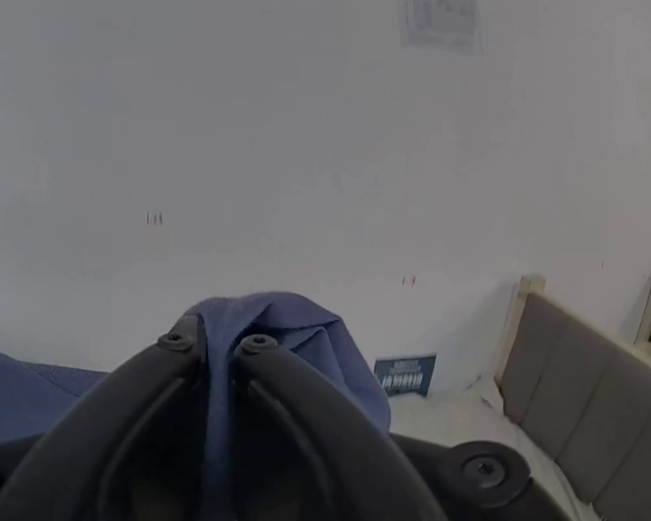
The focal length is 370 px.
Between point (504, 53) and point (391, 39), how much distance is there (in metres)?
0.328

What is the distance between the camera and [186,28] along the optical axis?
66.4cm

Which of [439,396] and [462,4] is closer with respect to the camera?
[462,4]

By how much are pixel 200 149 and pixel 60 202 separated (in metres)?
0.375

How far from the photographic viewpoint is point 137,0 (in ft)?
2.027

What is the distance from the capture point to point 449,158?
0.865 m

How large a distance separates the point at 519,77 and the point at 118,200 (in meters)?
1.059

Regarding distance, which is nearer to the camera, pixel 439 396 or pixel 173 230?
pixel 173 230

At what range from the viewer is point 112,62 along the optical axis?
0.650 meters

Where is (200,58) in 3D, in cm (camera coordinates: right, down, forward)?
(-25.9, -43.6, 69.0)

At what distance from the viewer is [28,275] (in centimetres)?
75.5

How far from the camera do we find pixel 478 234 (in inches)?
36.89

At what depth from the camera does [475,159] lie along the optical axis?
0.879 m

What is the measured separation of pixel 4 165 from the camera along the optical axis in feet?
2.175

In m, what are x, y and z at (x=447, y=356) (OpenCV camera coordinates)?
(0.344, 0.274, 1.024)

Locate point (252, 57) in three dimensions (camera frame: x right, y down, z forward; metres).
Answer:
(-0.143, -0.436, 0.713)

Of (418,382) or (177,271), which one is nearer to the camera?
(177,271)

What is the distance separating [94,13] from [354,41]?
62.5 cm

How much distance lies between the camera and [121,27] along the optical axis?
631 mm

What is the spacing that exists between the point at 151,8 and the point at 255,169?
451 mm

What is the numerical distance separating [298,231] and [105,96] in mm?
545
